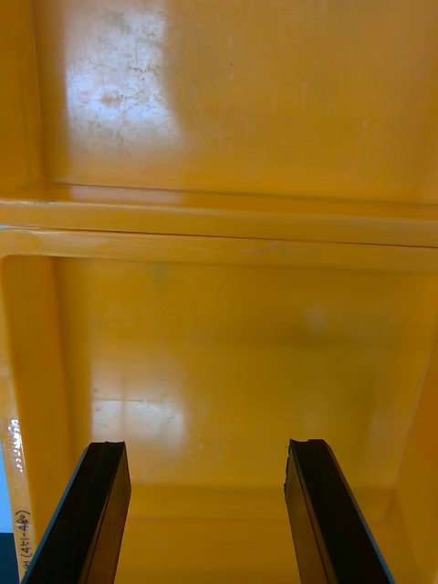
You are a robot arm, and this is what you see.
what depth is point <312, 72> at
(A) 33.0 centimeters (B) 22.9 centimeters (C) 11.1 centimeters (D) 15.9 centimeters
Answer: B
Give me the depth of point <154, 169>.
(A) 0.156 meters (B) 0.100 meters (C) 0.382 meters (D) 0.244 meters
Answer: D
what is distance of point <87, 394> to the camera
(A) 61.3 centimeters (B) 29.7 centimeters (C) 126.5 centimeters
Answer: B
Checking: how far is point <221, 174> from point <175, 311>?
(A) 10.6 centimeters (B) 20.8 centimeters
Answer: A
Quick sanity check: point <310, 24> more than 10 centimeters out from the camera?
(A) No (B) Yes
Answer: B
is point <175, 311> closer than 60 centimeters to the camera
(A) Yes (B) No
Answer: A
